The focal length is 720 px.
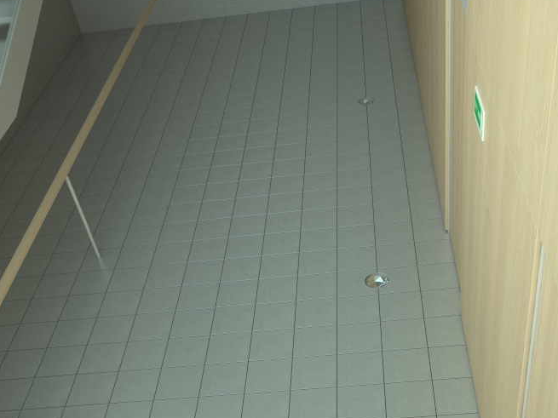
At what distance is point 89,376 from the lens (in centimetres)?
528

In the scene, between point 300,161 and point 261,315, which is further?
point 300,161

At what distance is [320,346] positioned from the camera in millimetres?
5170

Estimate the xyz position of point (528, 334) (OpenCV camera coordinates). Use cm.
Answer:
(98, 48, 277)

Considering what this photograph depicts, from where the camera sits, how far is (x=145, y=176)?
7.74 metres

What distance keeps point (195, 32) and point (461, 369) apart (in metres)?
7.59

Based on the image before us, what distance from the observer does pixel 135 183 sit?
7.66 meters

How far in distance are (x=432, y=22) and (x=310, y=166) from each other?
1.79m

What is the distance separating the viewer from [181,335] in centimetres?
551

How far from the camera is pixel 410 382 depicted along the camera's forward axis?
4.72 m

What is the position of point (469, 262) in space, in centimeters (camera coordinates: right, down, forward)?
(119, 33, 451)

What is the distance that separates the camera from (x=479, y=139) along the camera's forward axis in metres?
3.87

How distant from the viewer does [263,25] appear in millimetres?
10929

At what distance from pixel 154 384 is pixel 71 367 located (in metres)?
0.72

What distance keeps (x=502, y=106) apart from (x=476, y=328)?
164 centimetres

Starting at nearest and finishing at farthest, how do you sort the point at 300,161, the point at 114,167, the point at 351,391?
the point at 351,391 → the point at 300,161 → the point at 114,167

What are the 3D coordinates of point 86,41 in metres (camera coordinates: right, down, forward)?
(-2.74, -2.30, 11.44)

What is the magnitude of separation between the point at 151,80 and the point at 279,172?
3166 mm

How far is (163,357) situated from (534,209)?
3.46 m

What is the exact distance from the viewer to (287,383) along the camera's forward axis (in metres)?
4.90

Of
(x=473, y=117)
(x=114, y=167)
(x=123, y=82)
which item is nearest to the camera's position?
(x=473, y=117)

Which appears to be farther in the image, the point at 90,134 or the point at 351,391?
the point at 90,134

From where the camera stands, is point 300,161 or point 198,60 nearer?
point 300,161
